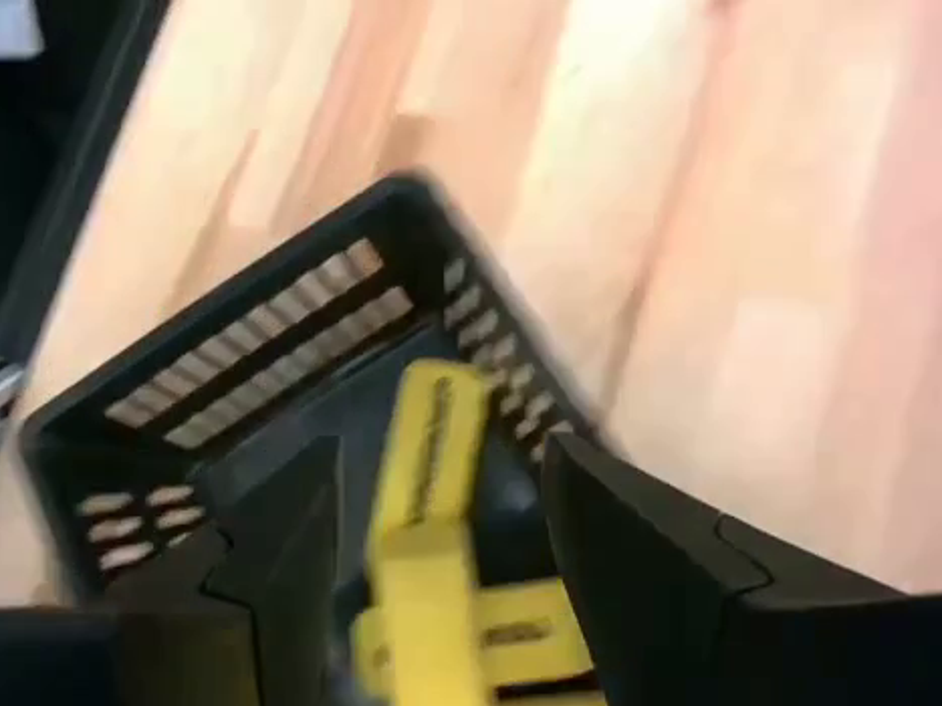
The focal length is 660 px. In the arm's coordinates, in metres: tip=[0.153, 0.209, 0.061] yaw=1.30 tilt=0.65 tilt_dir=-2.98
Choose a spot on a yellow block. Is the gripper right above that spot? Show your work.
Yellow block: at (442, 404)
Where the gripper would land: (512, 482)
Offset right in the picture ≈ -0.015 m
Offset up in the picture ≈ 0.019 m
Picture right, in the arm's axes = (cos(yaw), sin(yaw)) = (cos(1.30), sin(1.30)) = (0.267, 0.964)
Picture up, in the arm's axes = (-sin(yaw), cos(yaw)) = (-0.964, 0.267)
Move = offset right × picture right + offset up × picture up = -0.015 × (0.267, 0.964) + 0.019 × (-0.964, 0.267) = (-0.022, -0.009) m
Goal = tip + move = (0.153, 0.209) + (-0.022, -0.009) = (0.131, 0.200) m
Distance to move = √((-0.022)² + (-0.009)²) = 0.024 m
Lined up (within 0.02 m)? 0.024 ≥ 0.02, so no
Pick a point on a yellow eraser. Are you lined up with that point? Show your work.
Yellow eraser: at (531, 646)
Where the gripper would land: (512, 482)
Offset right in the picture ≈ 0.005 m
Offset up in the picture ≈ -0.039 m
Picture right, in the arm's axes = (cos(yaw), sin(yaw)) = (cos(1.30), sin(1.30)) = (0.267, 0.964)
Picture up, in the arm's axes = (-sin(yaw), cos(yaw)) = (-0.964, 0.267)
Move = offset right × picture right + offset up × picture up = 0.005 × (0.267, 0.964) + (-0.039) × (-0.964, 0.267) = (0.039, -0.006) m
Goal = tip + move = (0.153, 0.209) + (0.039, -0.006) = (0.192, 0.203) m
Distance to move = √(0.039² + (-0.006)²) = 0.039 m
Lined up (within 0.02 m)? 0.039 ≥ 0.02, so no
